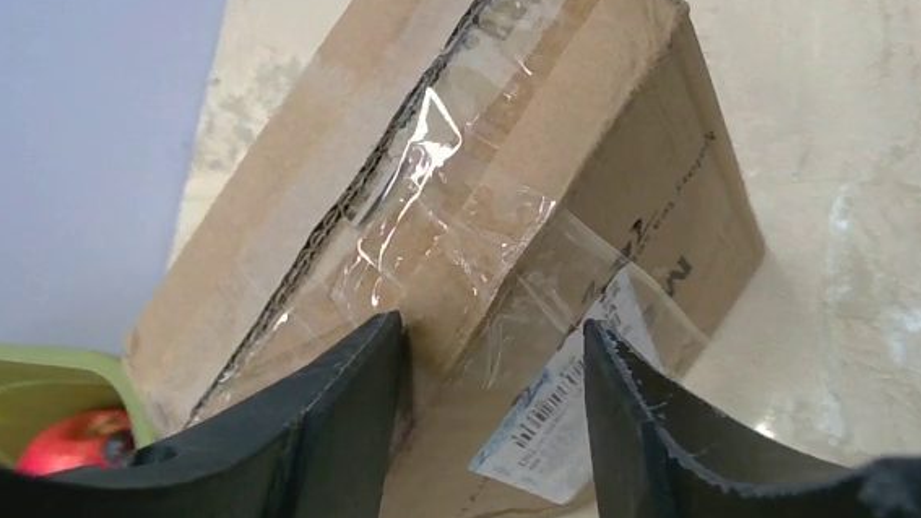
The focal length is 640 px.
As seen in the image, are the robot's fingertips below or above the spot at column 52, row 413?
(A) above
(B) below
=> A
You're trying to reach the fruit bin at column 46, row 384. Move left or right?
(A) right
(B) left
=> B
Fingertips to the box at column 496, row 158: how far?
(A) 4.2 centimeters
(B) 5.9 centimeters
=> A
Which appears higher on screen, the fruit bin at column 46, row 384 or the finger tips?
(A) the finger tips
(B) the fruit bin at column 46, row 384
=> A
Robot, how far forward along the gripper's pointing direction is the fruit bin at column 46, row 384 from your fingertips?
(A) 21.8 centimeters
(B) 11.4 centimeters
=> B
